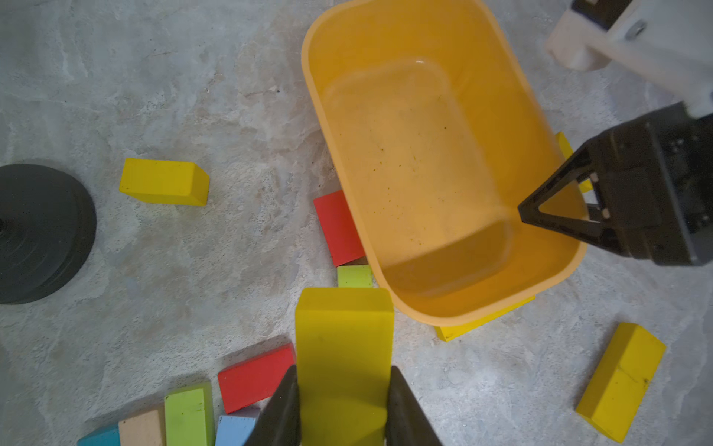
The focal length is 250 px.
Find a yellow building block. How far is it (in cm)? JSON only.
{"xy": [342, 318], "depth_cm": 7.7}
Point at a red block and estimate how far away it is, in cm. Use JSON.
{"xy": [345, 246], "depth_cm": 21.2}
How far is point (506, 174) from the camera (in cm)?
22.6
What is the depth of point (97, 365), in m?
0.199
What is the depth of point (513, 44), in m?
0.266
